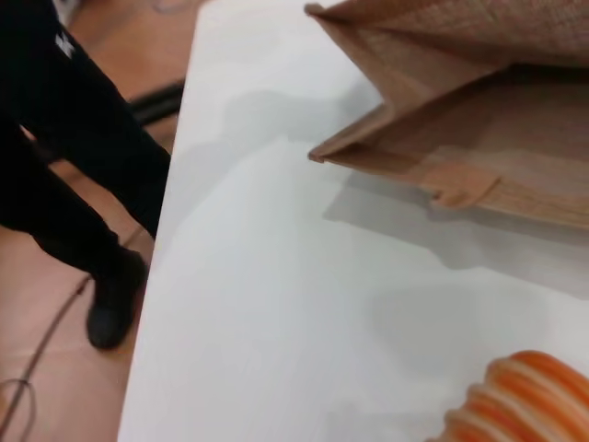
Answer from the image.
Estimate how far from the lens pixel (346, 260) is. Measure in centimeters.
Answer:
39.3
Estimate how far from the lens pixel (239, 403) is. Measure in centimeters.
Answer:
33.8
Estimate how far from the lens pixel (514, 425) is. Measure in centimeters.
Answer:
23.7
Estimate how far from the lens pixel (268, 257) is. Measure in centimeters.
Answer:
41.3
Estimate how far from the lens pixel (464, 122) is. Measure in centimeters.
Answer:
41.4
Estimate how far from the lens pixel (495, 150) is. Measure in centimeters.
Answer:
39.5
